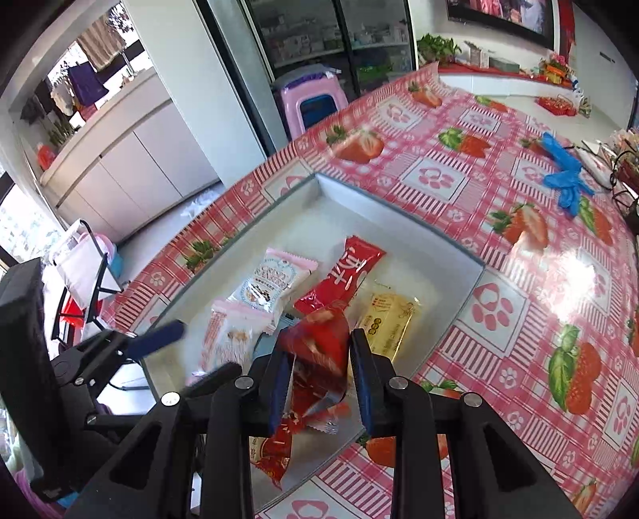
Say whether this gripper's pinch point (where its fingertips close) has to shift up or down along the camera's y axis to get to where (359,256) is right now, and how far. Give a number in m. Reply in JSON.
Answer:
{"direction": "up", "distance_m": 0.051}

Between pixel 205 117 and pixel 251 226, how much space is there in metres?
0.984

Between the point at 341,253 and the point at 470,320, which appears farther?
the point at 341,253

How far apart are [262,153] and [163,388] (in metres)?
1.161

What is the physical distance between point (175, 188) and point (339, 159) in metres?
1.273

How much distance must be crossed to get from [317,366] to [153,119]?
133.9cm

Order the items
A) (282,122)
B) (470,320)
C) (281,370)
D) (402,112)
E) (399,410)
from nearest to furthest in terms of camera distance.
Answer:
(399,410) < (281,370) < (470,320) < (402,112) < (282,122)

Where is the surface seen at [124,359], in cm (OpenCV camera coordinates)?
(-14.8, 6.5, 13.2)

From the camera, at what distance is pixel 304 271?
0.736ft

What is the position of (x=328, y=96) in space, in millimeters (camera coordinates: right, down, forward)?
(28, -822, 929)

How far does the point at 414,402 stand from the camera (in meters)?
0.066

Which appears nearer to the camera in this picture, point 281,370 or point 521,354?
point 281,370

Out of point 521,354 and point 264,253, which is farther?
point 264,253

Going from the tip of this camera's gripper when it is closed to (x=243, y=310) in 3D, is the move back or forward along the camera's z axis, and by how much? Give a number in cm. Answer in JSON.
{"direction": "forward", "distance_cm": 7.4}

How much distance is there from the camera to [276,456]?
13.6 cm

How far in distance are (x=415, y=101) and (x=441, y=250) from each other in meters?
0.362

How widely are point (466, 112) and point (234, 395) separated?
54.9 cm

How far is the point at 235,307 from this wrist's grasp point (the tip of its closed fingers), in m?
0.110

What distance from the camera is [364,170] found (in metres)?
0.300

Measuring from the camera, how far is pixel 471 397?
64mm

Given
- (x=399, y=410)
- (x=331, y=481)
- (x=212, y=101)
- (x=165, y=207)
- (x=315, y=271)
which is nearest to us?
(x=399, y=410)

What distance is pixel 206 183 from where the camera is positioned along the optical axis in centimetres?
123.6

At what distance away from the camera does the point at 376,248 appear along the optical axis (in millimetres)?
221

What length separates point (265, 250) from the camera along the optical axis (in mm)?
263

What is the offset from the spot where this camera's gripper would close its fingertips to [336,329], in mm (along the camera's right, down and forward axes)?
(6, -10, -17)

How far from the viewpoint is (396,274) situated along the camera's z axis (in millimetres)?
216

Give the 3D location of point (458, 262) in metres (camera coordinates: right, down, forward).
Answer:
(0.117, -0.009, 0.188)
